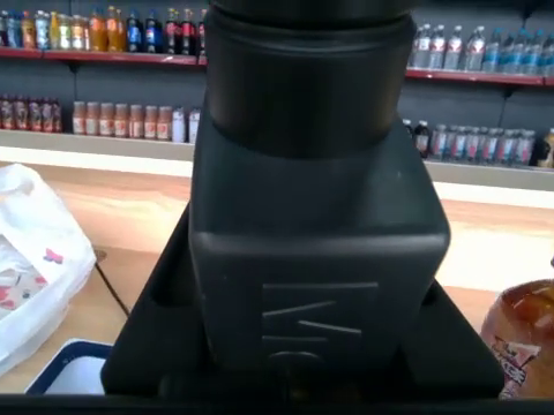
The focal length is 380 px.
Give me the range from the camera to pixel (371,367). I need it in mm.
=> 73 millimeters from the camera.
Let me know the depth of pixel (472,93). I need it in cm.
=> Its depth is about 167.2 centimeters.
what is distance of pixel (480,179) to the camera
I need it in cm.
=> Pixel (480,179) sits about 42.6 centimeters away.
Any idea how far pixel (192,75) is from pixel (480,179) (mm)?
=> My estimate is 1590 millimeters.
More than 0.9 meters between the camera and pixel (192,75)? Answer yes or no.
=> Yes
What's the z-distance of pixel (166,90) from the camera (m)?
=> Looks like 1.776 meters.
